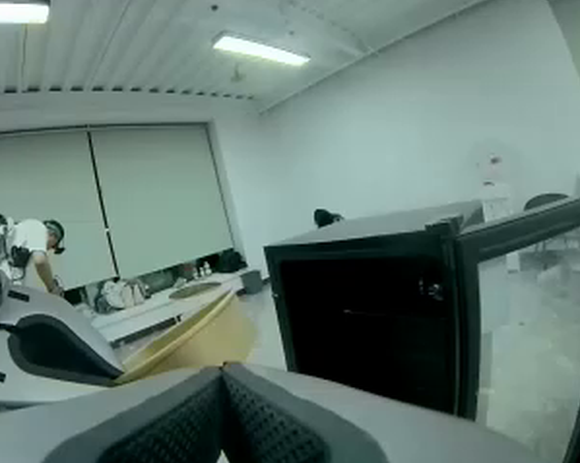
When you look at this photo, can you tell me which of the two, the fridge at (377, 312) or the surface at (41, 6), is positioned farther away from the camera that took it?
the surface at (41, 6)
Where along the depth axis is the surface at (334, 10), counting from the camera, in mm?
2820 mm from the camera.
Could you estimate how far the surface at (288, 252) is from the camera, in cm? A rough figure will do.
Approximately 62 cm.
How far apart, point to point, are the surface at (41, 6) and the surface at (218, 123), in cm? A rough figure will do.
Approximately 323 cm.
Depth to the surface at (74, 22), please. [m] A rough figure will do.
Depth: 1.74 m.
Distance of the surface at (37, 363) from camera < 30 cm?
yes
